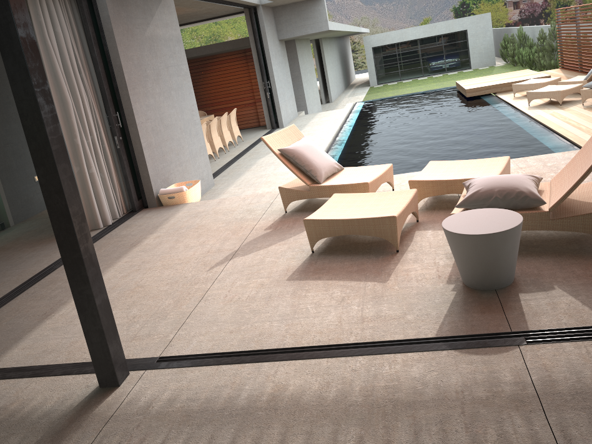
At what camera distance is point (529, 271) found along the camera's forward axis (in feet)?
11.6

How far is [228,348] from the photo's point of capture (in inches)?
130

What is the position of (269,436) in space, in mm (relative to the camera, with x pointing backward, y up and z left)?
(-2465, -924, 115)

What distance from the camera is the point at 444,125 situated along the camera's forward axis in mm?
10717

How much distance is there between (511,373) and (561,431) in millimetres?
400

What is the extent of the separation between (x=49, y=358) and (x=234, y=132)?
996 cm

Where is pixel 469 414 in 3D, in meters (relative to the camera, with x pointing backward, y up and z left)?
(-2.36, -0.80, -0.72)

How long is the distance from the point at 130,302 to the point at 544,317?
113 inches

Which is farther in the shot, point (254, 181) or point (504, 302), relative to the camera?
point (254, 181)

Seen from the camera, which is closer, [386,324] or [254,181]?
[386,324]

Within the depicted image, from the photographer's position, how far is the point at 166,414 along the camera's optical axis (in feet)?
9.03

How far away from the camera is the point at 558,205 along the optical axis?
3611 mm

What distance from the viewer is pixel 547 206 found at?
3762 mm

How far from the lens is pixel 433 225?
4.64m

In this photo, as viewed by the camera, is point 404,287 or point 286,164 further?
point 286,164

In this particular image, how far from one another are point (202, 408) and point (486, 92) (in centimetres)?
1275

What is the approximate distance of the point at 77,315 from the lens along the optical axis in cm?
420

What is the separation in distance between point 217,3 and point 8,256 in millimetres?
7775

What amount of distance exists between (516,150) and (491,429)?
6288 mm

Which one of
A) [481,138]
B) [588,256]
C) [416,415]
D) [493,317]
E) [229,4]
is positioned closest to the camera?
[416,415]

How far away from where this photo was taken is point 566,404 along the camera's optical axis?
2309mm

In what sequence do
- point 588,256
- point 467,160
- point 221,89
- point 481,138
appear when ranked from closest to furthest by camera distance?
point 588,256 → point 467,160 → point 481,138 → point 221,89

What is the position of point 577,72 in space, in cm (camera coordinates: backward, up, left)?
(-1471, 405, -763)
